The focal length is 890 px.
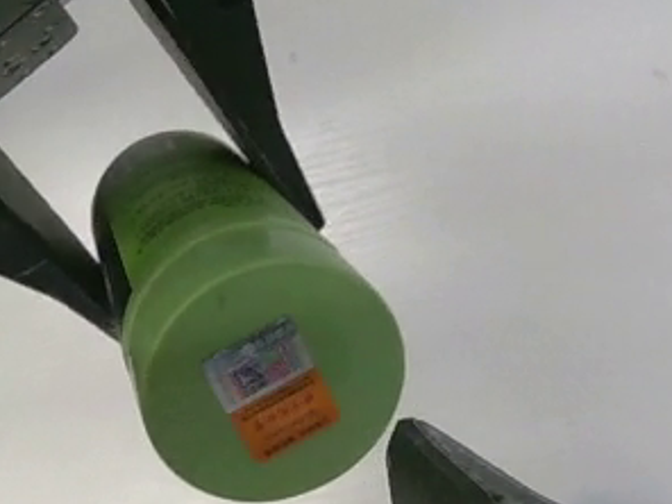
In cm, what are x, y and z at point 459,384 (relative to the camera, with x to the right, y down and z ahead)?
(5.5, 6.1, 41.4)

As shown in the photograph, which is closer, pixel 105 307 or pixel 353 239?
pixel 105 307

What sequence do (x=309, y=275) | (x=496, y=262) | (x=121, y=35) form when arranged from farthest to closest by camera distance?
(x=121, y=35), (x=496, y=262), (x=309, y=275)

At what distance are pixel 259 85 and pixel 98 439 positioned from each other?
284 mm

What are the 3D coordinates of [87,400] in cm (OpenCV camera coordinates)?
(-12.6, 7.6, 43.8)

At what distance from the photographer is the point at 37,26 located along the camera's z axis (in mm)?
198

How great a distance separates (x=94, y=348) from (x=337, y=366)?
1.025 feet

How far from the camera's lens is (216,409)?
0.515 ft

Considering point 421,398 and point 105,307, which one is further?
point 421,398

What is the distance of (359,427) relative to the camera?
16.8 centimetres

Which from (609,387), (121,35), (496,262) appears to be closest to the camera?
(609,387)

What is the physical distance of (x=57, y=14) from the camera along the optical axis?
0.204 m

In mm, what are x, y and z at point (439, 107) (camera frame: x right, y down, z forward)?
(50, -71, 461)

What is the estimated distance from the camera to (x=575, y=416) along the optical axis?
40.2 cm

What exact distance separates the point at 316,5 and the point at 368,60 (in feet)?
0.151

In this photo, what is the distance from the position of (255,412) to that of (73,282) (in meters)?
0.069

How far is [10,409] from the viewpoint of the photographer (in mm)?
443

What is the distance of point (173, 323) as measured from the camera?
0.490 ft

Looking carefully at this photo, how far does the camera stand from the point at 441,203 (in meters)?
0.444

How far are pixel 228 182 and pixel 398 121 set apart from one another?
27.8 cm

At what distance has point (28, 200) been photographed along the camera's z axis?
8.34 inches

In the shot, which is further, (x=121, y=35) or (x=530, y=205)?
(x=121, y=35)

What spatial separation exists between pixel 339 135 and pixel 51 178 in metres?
0.162
